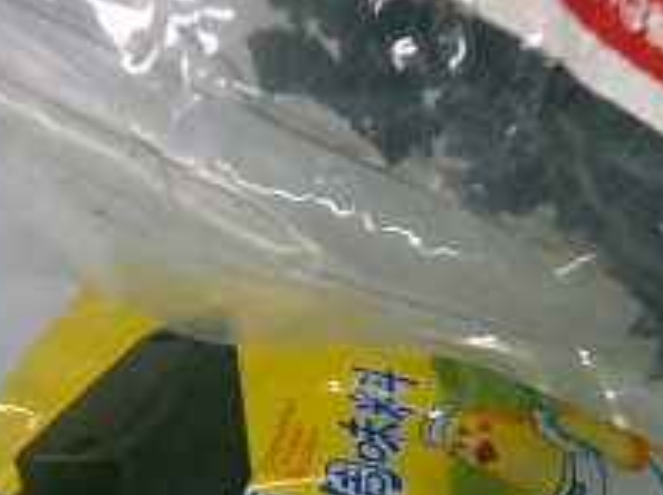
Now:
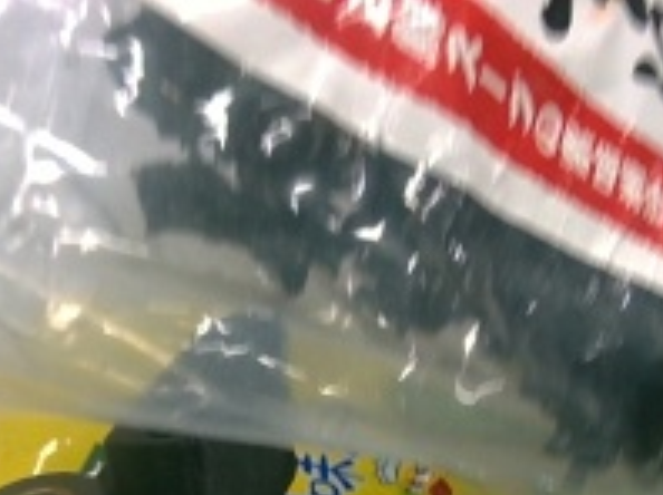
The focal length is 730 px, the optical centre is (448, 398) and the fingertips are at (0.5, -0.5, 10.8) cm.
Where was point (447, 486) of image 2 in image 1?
[492, 448]
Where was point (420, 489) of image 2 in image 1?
[465, 451]
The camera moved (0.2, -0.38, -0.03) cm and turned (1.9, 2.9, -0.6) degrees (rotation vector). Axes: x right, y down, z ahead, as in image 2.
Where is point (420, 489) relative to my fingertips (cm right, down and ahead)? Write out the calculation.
Same point in image 1: (465, 451)
Lens distortion: small
Without the rotation = (465, 451) rotated by (-1.9, -2.9, 0.6) degrees = (427, 475)
Disparity in y = 475 − 489 = -14 px
Pixels from centre = 475 − 398 = 77 px
Depth = (focal length × move down − pixels from centre × move ahead) / disparity = (730 × (-0.38) − 77 × (-0.03)) / (-14) = (-277.4 − (-2.31)) / (-14) = -275.09 / (-14) = 19.6 cm
Right of the camera = (x − centre x) × depth / focal length = (420 − 448) × 19.6 / 730 = -0.8 cm
Down from the camera = (y − centre y) × depth / focal length = (489 − 398) × 19.6 / 730 = 2.4 cm
From the fingertips = (right, down, depth) − fingertips = (-0.8, 2.4, 19.6) − (0.5, -0.5, 10.8) = (-1.3, 2.9, 8.8) cm
Between the fingers? no
